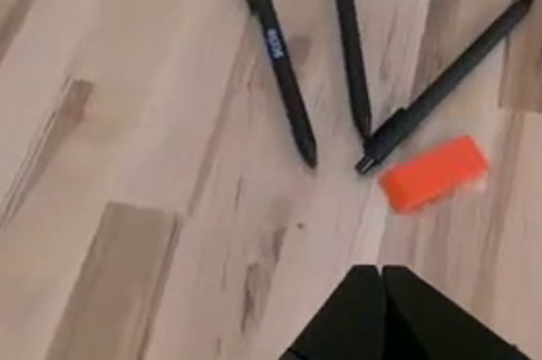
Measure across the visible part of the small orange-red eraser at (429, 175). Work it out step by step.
Physical size: about 5.0 cm
Edge pixels: (387, 196), (480, 152)
Size in the image = sqrt((480 - 387)^2 + (196 - 152)^2) = 103 px
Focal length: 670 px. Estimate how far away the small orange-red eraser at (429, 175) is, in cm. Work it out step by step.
Depth = focal length * physical size / size in the image = 670 * 5.0 / 103 = 32.5 cm
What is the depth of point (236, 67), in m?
0.35
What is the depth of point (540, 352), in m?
0.28
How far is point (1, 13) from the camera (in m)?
0.37
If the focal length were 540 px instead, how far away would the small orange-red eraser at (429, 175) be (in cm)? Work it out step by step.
Depth = focal length * physical size / size in the image = 540 * 5.0 / 103 = 26.2 cm
